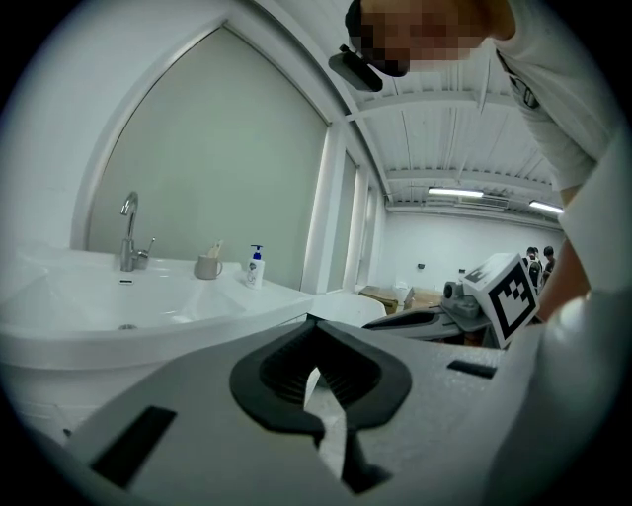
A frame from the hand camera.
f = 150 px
[INFO] camera-to-point (359, 156) distance: 2.13 m
[INFO] farther-by point (387, 218) vs point (362, 150): 1.63 m
[INFO] distance camera to point (362, 277): 2.98 m
[INFO] point (351, 192) distance from viewpoint: 2.27 m
[INFO] range to point (391, 162): 2.49 m
[INFO] point (188, 179) camera depth: 0.60 m
